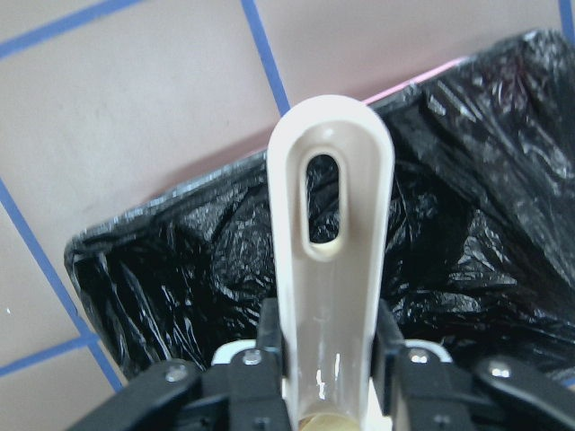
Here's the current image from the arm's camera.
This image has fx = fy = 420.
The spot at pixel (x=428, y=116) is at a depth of 9.9 in.
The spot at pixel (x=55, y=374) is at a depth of 15.3 in.
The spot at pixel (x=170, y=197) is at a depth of 9.6 in.
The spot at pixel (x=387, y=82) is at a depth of 13.2 in.
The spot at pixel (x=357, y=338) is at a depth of 6.0 in.
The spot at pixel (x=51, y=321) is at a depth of 14.7 in.
